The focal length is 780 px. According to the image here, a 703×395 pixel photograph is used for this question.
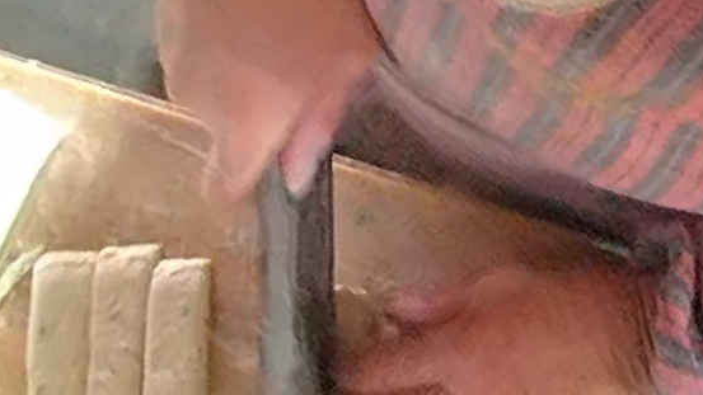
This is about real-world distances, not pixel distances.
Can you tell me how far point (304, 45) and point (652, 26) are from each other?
0.129 m

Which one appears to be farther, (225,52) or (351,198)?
(351,198)

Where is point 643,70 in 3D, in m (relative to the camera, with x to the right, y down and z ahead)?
(0.062, -0.027, 0.160)

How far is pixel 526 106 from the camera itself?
0.226 meters

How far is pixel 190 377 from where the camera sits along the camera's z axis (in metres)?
0.365

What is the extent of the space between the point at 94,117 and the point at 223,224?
8.4cm

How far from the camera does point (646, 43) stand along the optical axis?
0.158m

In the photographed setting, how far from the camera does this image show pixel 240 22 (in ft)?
0.820

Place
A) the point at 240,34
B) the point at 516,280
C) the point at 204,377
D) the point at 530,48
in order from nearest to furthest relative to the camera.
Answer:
the point at 530,48
the point at 240,34
the point at 516,280
the point at 204,377

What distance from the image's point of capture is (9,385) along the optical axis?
1.259 ft

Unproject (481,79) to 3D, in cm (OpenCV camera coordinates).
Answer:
(3.9, -3.6, 23.3)

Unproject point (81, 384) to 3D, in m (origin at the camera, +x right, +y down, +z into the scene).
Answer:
(-0.118, 0.083, 0.369)

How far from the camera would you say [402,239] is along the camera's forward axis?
1.220ft

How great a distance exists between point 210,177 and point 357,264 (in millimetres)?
107

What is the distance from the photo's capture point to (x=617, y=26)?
0.161m

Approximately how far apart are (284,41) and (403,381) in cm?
13.6

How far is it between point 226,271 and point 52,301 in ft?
0.253

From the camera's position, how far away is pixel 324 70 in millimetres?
263

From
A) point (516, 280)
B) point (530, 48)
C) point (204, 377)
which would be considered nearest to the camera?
point (530, 48)

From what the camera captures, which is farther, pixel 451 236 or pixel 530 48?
pixel 451 236

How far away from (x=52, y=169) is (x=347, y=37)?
0.201 meters

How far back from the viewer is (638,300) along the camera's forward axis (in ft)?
0.958

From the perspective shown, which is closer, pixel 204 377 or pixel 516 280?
pixel 516 280
